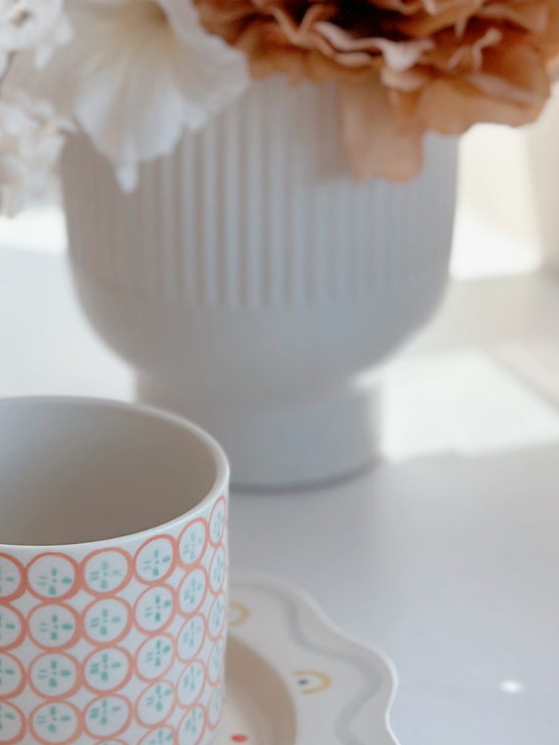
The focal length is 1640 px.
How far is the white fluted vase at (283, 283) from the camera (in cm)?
64.7
